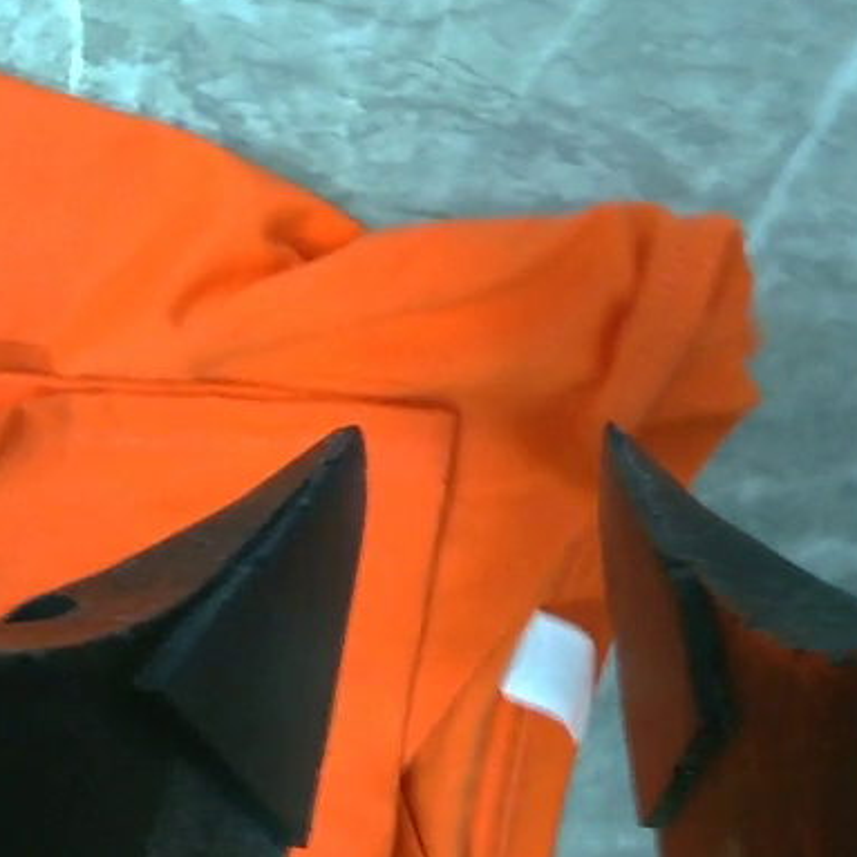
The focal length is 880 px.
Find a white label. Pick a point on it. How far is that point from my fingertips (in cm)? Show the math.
Where the fingertips would meet: pixel (479, 449), depth ≈ 14.9 cm
White label: pixel (549, 679), depth ≈ 24.4 cm
Forward = object depth − fingertip depth = 24.4 − 14.9 = 9.5 cm
Right of the fingertips ≈ 1.6 cm
Down from the fingertips ≈ 7.6 cm
Distance = √(forward² + right² + down²) = √(9.5² + 1.6² + 7.6²) = 12.3 cm
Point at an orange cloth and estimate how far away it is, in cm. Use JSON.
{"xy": [68, 323], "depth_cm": 20.3}
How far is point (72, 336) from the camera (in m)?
0.20
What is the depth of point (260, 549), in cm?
9.1
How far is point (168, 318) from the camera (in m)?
0.20
